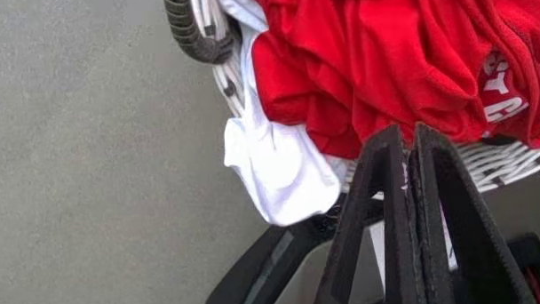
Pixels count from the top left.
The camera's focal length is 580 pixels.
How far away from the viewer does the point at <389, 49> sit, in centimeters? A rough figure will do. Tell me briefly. The point at <389, 49> lies at roughly 28 cm from the camera.
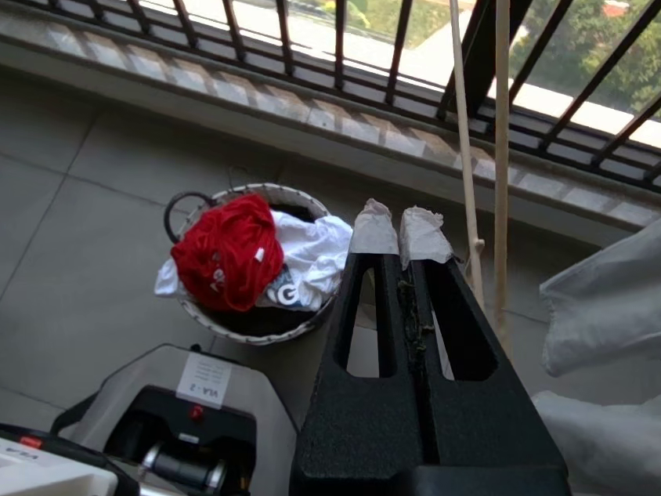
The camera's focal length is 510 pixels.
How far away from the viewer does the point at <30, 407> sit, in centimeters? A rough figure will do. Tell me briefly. The point at <30, 407> lies at roughly 144 cm from the camera.
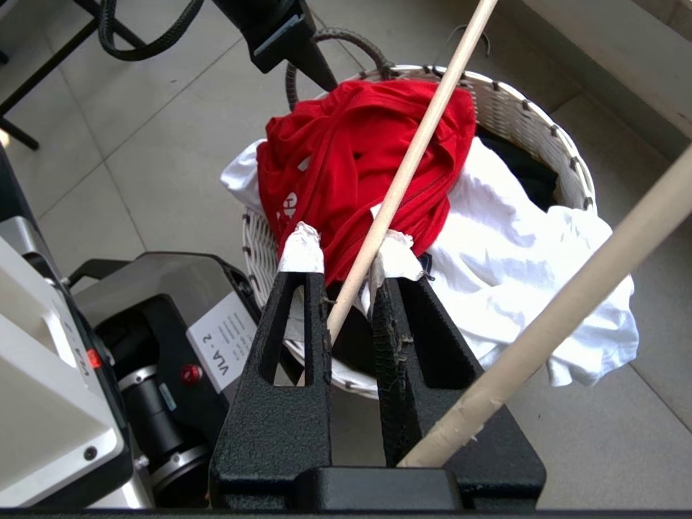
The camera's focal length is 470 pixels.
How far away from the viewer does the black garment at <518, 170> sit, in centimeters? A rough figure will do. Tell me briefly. The black garment at <518, 170> lies at roughly 53 cm from the camera.
